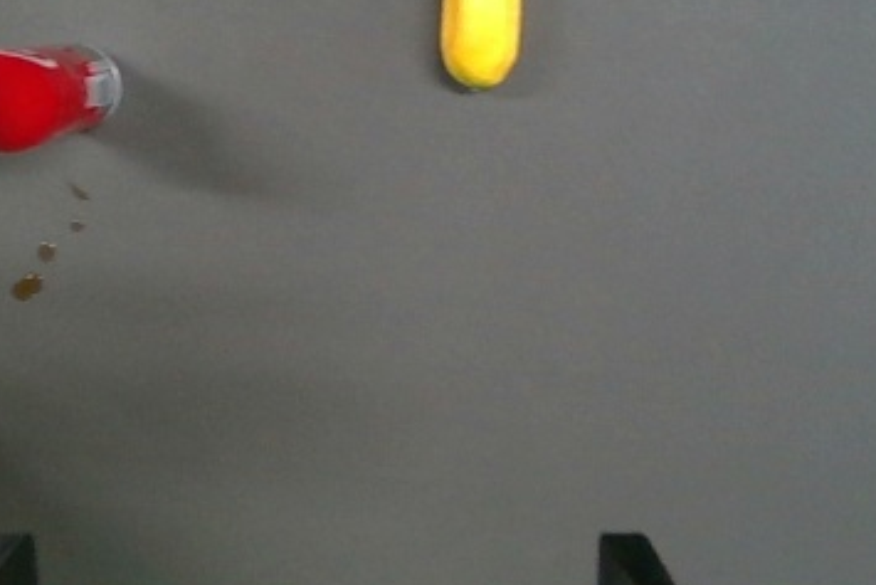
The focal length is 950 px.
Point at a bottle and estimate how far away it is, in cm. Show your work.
Pixel: (13, 99)
Endpoints: (9, 50), (9, 149)
Size in pixels = 149 − 50 = 99 px
Real size ≈ 5.0 cm
Distance = focal length × real size ÷ size in pixels = 950 × 5.0 ÷ 99 = 48.0 cm
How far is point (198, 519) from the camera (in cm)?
63.7
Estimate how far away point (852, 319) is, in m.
0.59
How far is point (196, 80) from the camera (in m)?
0.57
